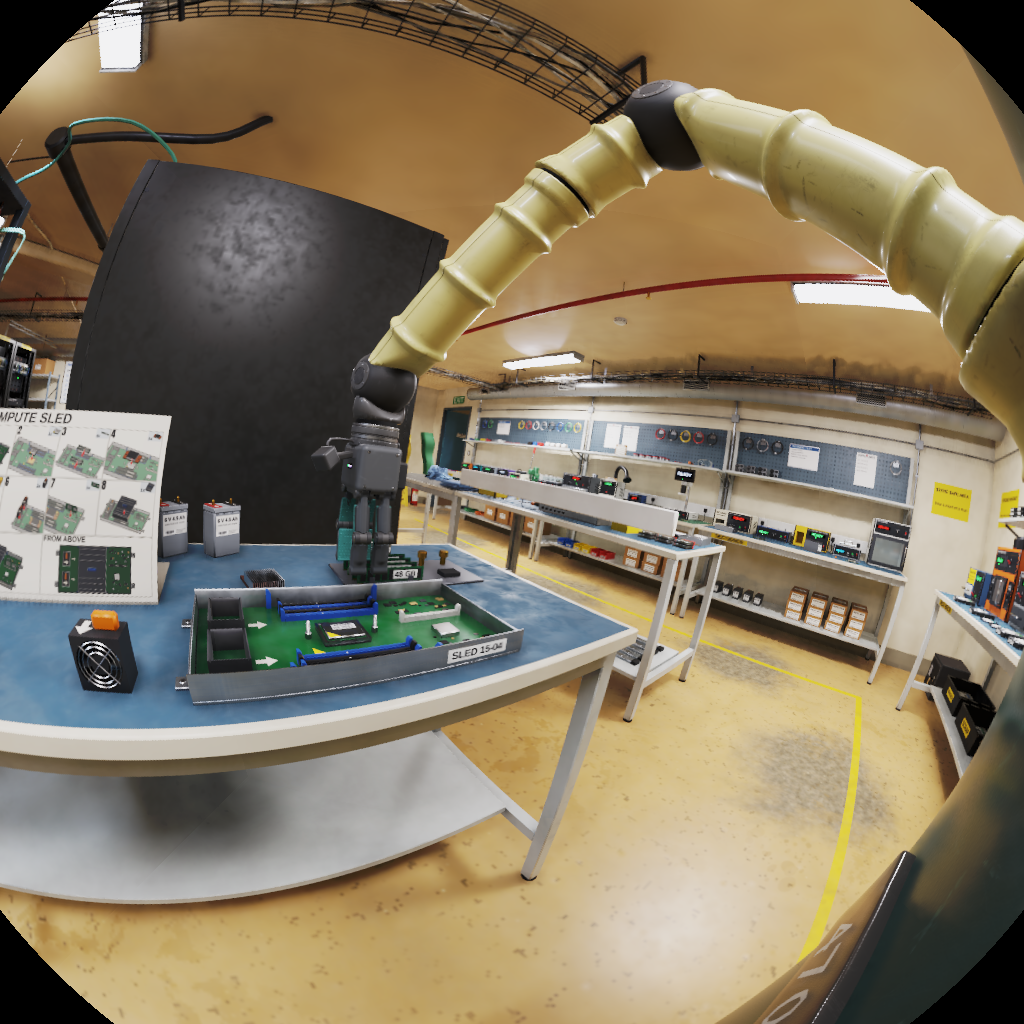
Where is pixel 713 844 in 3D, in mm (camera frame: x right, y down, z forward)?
(686, 1132, 860)

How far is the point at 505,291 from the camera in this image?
2.713 m

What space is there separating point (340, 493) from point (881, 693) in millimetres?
3574

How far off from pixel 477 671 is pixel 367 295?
1.052 meters

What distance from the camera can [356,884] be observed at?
2.100ft

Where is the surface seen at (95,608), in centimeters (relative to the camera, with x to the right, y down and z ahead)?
(-56.6, 13.1, 30.1)

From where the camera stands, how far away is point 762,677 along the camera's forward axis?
6.988 ft

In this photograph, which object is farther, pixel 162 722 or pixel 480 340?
pixel 480 340

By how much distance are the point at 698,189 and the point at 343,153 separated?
5.217ft

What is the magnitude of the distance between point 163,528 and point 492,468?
18.139 ft

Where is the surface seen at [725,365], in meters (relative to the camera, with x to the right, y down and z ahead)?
(2.120, -1.454, 3.296)

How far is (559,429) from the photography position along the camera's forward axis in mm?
5357

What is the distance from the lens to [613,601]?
3.538 meters

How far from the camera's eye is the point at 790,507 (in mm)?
3081

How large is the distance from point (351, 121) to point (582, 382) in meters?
4.084

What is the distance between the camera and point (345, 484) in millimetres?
480

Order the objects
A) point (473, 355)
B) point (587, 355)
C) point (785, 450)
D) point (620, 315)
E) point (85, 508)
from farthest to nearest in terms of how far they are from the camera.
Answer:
1. point (473, 355)
2. point (587, 355)
3. point (785, 450)
4. point (620, 315)
5. point (85, 508)

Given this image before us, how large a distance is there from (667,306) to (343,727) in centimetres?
301.0

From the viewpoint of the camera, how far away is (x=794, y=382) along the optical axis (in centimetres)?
262.9

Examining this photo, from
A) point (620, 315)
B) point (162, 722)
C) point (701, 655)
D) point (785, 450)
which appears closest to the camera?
point (162, 722)

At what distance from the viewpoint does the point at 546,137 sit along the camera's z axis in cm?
103.7

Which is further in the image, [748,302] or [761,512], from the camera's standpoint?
[761,512]

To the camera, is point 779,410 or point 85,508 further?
point 779,410
